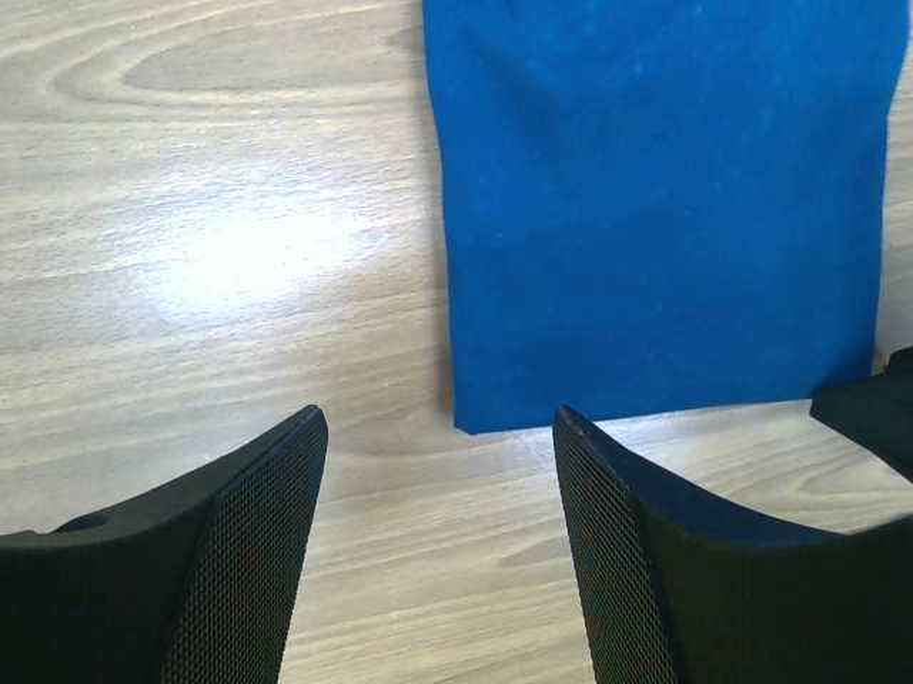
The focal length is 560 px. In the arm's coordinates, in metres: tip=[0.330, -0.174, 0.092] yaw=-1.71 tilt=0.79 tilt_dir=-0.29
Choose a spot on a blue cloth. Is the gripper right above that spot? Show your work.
Blue cloth: at (664, 164)
Spot straight below the gripper: (416, 376)
Error right in the image: about 0.097 m
Error up in the image: about 0.084 m
Image right, in the arm's axes = (cos(yaw), sin(yaw)) = (cos(-1.71), sin(-1.71)) = (-0.139, -0.990)
Image up, in the arm's axes = (-sin(yaw), cos(yaw)) = (0.990, -0.139)
Move = error right * image right + error up * image up = 0.097 * (-0.139, -0.990) + 0.084 * (0.990, -0.139) = (0.070, -0.108) m
Goal = tip + move = (0.330, -0.174) + (0.070, -0.108) = (0.400, -0.282) m
Length of the move = sqrt(0.070^2 + (-0.108)^2) = 0.129 m
Lined up (within 0.02 m)? 0.129 >= 0.02, so no
